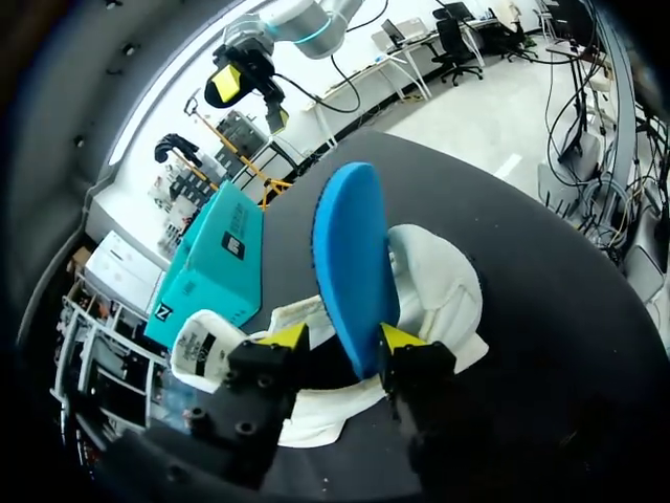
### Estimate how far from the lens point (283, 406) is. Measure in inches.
2.4

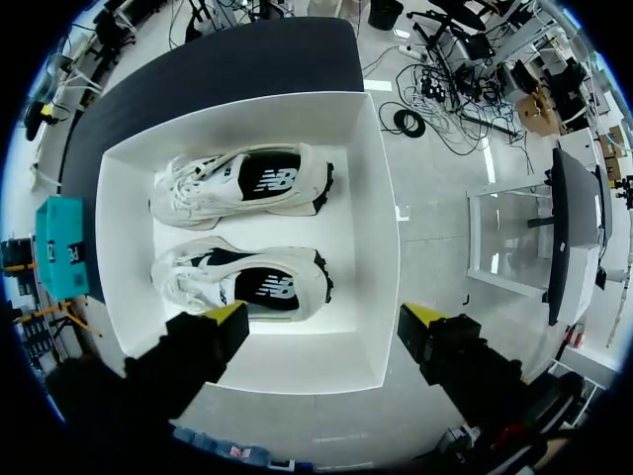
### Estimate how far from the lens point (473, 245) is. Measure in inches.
41.7

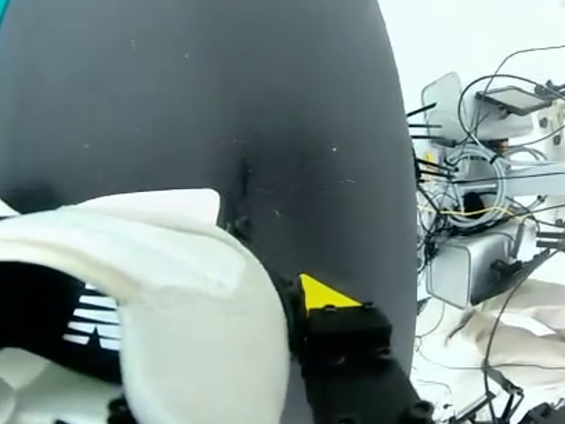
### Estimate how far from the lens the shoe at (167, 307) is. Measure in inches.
2.5

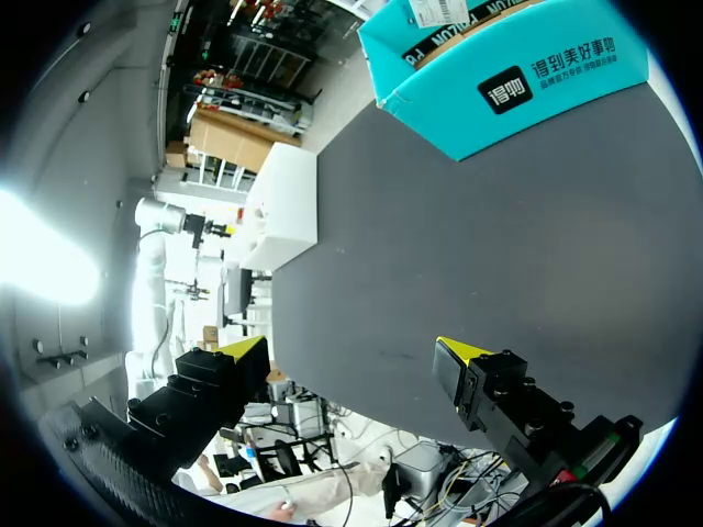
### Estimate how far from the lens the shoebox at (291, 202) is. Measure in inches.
23.0

